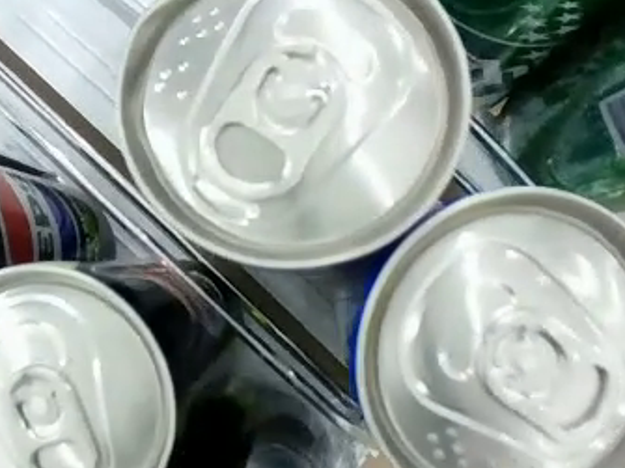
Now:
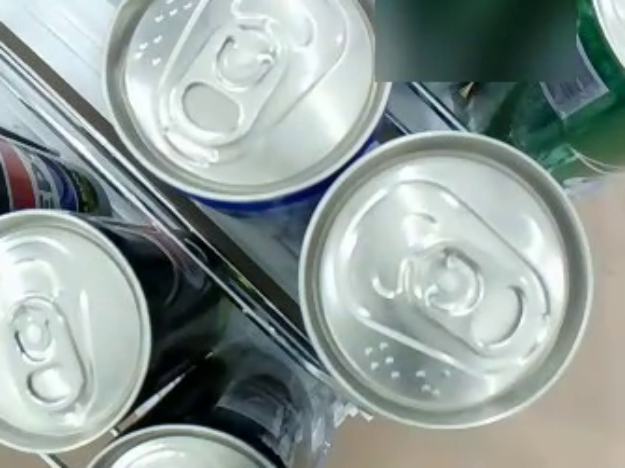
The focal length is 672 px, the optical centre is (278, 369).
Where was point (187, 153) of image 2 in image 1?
[221, 207]
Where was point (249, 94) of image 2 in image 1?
[296, 137]
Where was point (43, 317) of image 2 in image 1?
[50, 389]
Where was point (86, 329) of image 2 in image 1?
[100, 401]
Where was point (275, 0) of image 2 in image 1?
[327, 22]
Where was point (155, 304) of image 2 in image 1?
[177, 370]
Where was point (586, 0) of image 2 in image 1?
out of view
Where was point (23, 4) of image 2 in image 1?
[14, 11]
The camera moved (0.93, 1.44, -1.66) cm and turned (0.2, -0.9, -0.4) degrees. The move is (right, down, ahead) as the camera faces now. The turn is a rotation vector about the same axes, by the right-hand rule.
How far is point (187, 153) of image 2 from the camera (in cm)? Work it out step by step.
In image 1: (221, 207)
Lens distortion: too large to triangulate
Depth ≈ 11.4 cm
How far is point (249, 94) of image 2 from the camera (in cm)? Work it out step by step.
In image 1: (296, 137)
Lens distortion: too large to triangulate
Depth ≈ 11.0 cm
